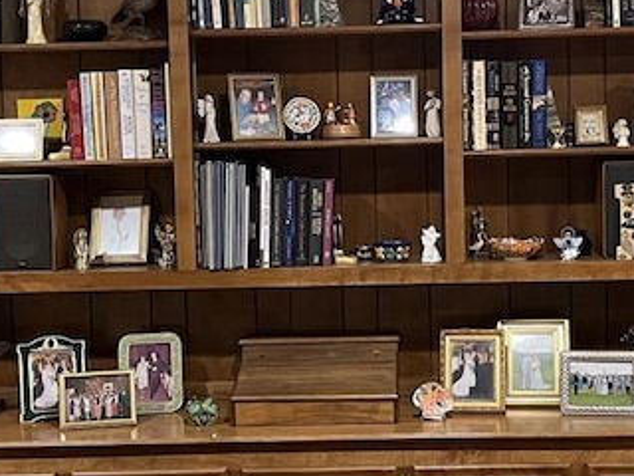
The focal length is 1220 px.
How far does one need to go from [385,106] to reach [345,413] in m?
0.87

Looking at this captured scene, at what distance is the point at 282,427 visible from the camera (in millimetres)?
3302

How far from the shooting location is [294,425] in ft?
10.9

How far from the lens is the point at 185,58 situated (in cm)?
333

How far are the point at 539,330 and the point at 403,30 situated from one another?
916 mm

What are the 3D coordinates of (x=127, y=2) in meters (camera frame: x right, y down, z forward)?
(-0.53, -0.66, 3.46)

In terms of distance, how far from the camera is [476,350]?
3.40m

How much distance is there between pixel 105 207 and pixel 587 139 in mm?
1396

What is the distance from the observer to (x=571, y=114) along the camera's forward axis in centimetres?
353

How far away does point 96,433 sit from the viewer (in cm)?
331

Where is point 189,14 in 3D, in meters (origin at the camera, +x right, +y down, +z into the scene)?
(-0.35, -0.61, 3.35)

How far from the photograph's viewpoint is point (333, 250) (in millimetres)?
3470

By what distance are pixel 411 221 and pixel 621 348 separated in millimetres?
723

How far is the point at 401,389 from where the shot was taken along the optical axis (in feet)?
12.0

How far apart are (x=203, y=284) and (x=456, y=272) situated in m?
0.70

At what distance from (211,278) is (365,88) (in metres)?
0.73

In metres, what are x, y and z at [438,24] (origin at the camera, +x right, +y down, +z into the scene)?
(0.33, -0.58, 3.30)

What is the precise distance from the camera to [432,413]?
130 inches
